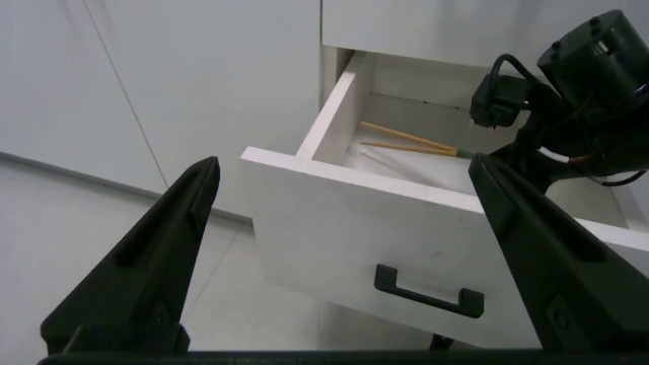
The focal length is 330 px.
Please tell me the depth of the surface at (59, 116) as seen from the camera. 0.721 m
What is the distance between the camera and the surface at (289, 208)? 0.317 m
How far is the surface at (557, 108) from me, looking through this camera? 0.270 m
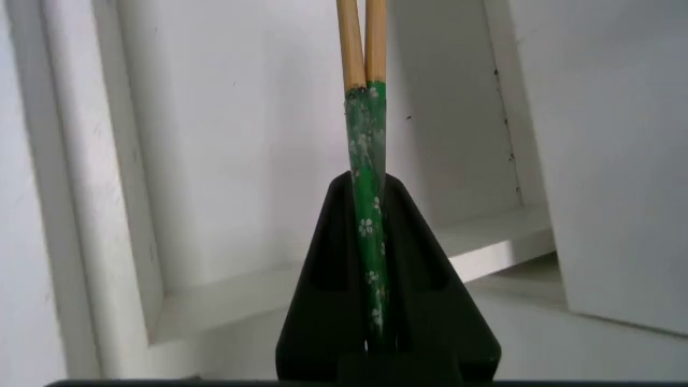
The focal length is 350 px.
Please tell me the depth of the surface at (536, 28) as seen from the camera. 0.186 m
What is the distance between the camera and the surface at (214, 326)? 0.171 m
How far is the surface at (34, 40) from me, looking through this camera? 0.135 m
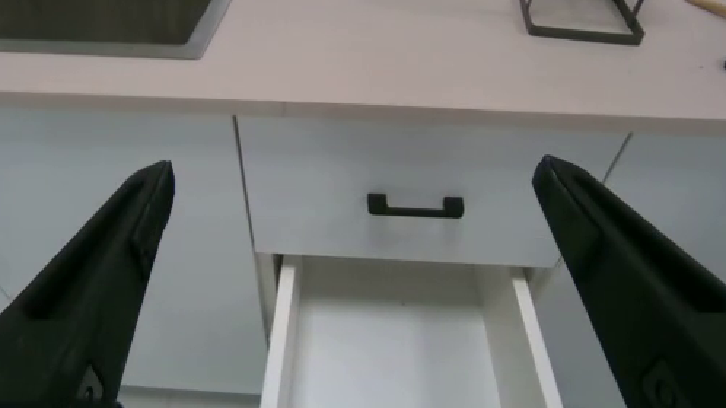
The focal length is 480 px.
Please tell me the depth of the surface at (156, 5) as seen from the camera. 0.800 m
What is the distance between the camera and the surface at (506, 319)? 0.661 m
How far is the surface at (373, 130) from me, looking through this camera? 0.461 m
